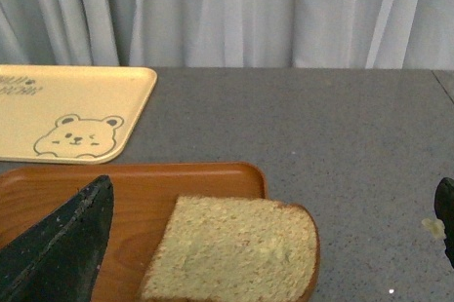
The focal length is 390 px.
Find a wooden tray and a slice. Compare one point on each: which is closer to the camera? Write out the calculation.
Wooden tray: pixel (23, 194), depth: about 42.9 cm
Slice: pixel (234, 259), depth: about 32.7 cm
Comparison: 32.7 < 42.9
Closer to the camera: slice
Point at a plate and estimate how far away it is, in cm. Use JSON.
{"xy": [73, 115], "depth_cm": 55.4}
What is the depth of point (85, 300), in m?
0.09
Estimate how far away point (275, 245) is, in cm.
33.3
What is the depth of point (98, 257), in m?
0.09
